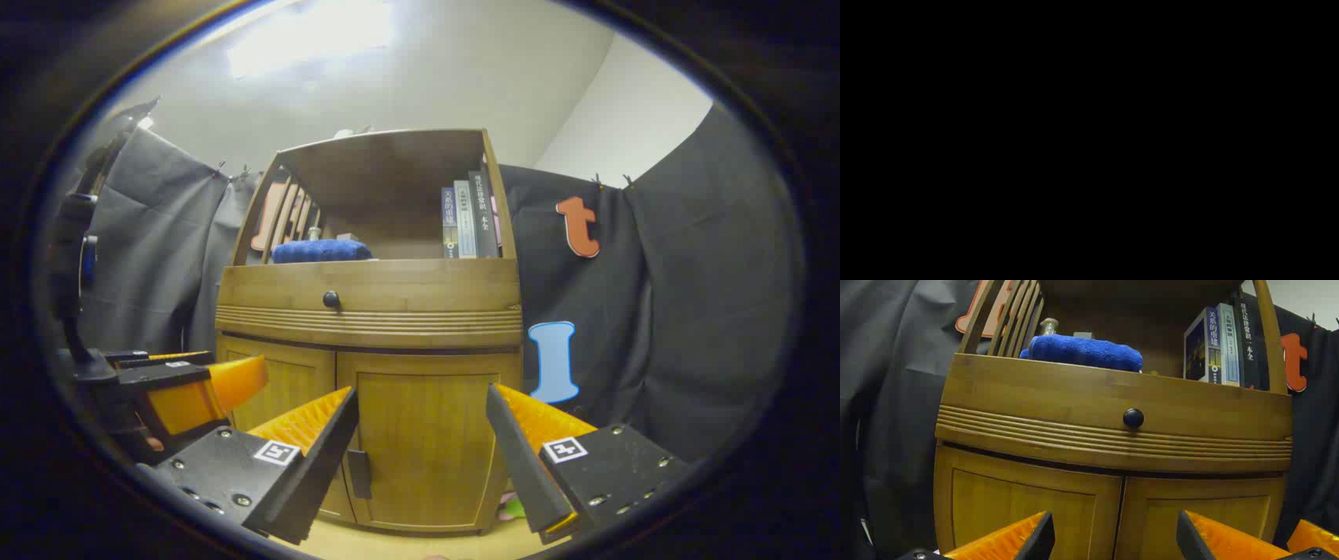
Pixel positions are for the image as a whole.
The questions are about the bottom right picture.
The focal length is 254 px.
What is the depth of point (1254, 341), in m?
0.455
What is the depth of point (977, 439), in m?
0.284
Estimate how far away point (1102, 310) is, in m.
0.743
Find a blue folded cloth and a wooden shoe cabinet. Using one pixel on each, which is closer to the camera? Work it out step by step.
Blue folded cloth: pixel (1084, 351), depth ≈ 36.4 cm
Wooden shoe cabinet: pixel (1118, 424), depth ≈ 30.5 cm
Comparison: 30.5 < 36.4
Closer: wooden shoe cabinet
